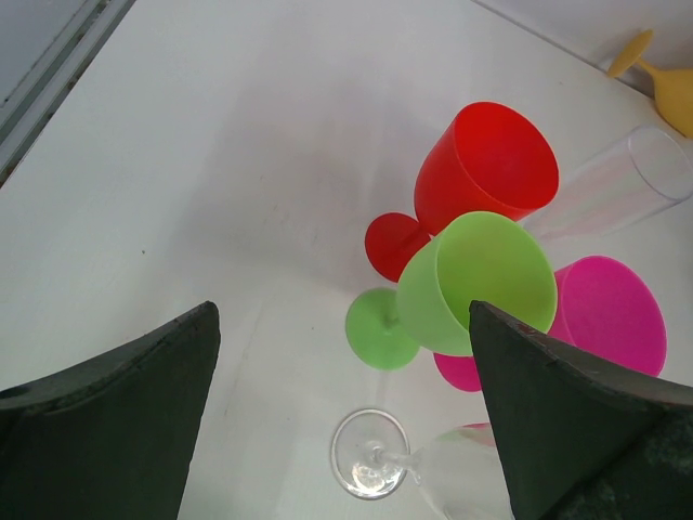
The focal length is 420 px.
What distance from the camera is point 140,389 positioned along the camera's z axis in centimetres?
9.2

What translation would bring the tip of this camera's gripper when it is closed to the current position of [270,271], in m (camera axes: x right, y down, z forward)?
(-0.068, -0.009, 0.225)

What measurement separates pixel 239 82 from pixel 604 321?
39.0 centimetres

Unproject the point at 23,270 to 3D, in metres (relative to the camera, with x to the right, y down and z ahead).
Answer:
(-0.247, 0.007, 0.315)

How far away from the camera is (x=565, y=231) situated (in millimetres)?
310

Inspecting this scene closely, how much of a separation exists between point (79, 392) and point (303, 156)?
37.3cm

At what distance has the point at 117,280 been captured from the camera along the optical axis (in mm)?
333

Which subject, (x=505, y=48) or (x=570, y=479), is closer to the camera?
(x=570, y=479)

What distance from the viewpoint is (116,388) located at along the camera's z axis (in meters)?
0.083

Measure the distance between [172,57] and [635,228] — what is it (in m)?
0.588

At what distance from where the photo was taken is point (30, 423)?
6.1 cm

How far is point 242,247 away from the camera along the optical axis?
14.69 inches

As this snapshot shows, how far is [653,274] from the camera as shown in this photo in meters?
0.528

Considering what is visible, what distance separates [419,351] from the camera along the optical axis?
0.394 m

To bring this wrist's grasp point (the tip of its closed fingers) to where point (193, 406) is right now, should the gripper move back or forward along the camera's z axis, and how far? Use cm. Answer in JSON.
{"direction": "back", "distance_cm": 2.6}

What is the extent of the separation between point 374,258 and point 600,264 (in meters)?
0.195

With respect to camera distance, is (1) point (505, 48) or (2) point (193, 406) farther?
(1) point (505, 48)

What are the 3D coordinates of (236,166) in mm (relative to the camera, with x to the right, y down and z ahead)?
(-107, -89, 398)

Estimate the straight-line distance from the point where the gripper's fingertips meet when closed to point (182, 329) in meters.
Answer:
0.055

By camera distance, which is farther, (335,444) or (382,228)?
(382,228)

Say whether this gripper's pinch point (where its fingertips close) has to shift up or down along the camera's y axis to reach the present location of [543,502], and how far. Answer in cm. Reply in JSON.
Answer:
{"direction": "down", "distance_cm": 3.6}

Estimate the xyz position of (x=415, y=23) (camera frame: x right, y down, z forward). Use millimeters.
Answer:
(85, -310, 545)

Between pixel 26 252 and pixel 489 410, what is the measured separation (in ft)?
1.152

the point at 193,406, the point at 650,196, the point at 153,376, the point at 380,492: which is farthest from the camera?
the point at 380,492

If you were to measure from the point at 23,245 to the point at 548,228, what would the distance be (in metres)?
0.403

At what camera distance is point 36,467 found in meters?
0.062

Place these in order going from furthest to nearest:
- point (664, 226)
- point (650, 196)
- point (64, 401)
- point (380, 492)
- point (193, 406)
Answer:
point (664, 226) → point (380, 492) → point (650, 196) → point (193, 406) → point (64, 401)
